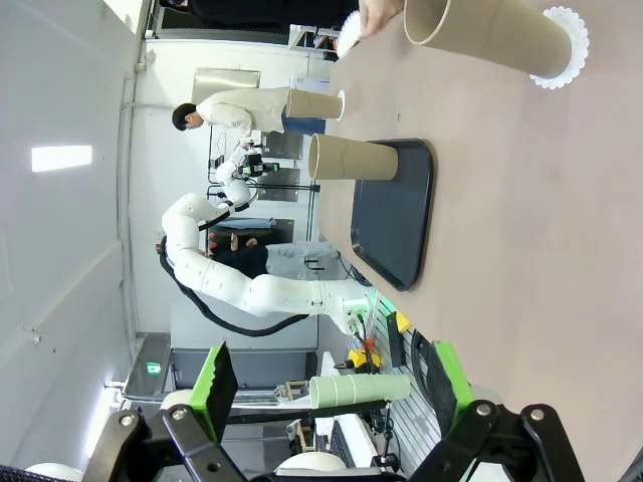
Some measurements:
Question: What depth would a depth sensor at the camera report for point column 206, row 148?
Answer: Around 4.04m.

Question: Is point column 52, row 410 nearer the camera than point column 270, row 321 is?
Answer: Yes.

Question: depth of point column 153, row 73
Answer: Around 3.70m.

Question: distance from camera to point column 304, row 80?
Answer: Around 3.98m.

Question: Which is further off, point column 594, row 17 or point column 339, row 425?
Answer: Point column 339, row 425.

